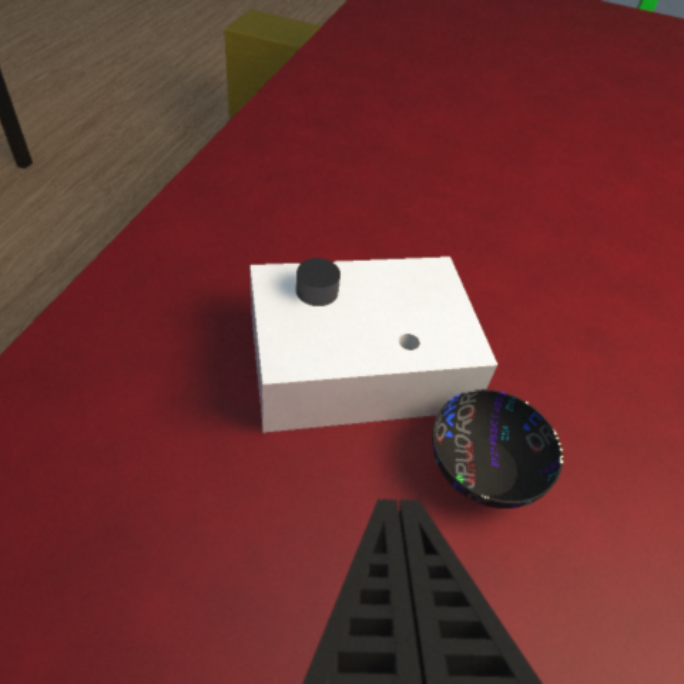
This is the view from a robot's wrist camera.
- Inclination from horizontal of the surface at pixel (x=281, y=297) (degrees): 0
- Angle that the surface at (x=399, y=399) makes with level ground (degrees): 90
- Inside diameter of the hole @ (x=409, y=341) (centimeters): 1.7
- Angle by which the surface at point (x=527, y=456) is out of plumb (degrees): 47
